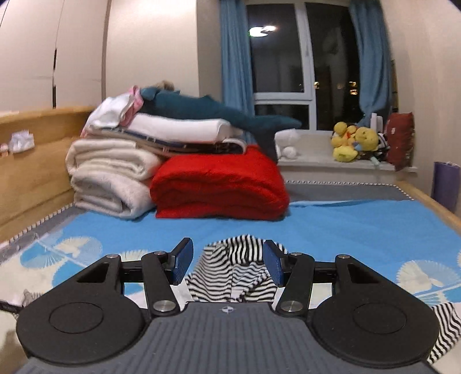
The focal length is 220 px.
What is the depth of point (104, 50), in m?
1.238
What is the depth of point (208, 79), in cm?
139.8
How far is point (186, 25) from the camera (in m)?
1.110
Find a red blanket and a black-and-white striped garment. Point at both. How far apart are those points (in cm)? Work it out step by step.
Red blanket: at (191, 186), depth ≈ 85.6 cm
Black-and-white striped garment: at (229, 272), depth ≈ 58.0 cm
Offset in the image plane ≈ 29.5 cm
Depth offset = 85.6 − 58.0 = 27.6 cm
Total distance = √(offset in the image plane² + depth offset²) = √(29.5² + 27.6²) = 40.4 cm
